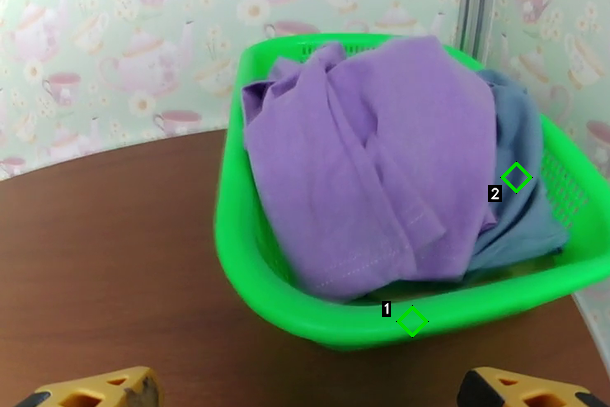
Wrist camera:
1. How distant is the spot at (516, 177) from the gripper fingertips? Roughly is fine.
Approximately 8 inches
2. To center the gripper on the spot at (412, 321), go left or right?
Right
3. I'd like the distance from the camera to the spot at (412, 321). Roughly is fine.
Approximately 5 inches
